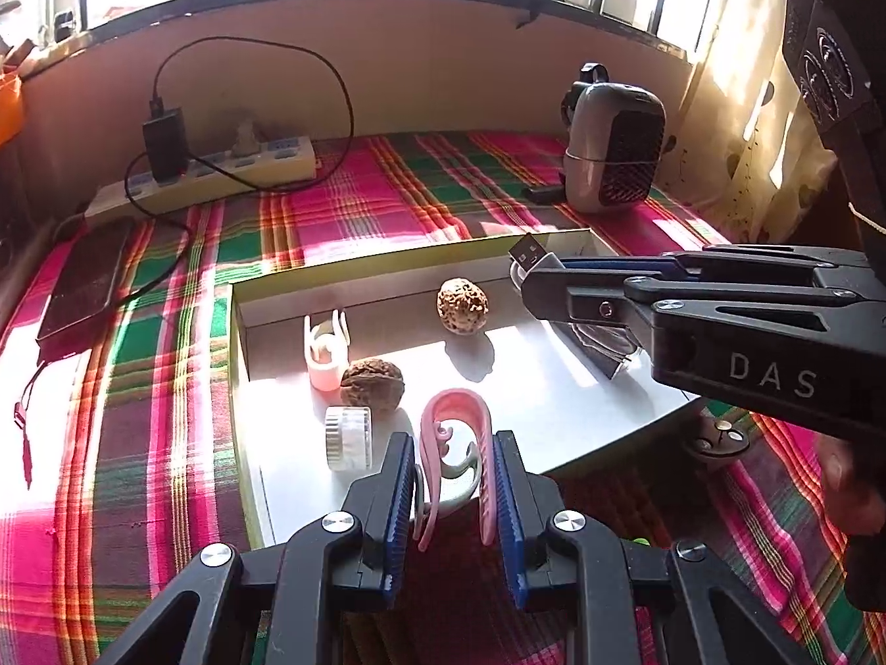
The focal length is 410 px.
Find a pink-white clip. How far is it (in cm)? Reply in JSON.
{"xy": [327, 341], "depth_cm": 19.9}
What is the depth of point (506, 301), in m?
0.260
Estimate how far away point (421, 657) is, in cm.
11.9
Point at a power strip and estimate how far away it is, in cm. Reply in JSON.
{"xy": [287, 159], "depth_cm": 34.4}
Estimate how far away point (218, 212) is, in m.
0.315
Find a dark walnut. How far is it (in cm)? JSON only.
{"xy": [371, 382], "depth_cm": 17.7}
